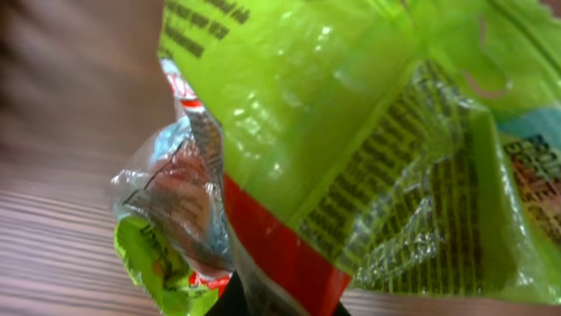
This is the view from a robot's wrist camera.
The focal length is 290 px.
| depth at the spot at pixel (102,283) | 282 mm |
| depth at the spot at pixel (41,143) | 248 mm |
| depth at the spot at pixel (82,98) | 249 mm |
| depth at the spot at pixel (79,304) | 281 mm |
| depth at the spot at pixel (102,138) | 258 mm |
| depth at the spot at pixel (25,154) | 247 mm |
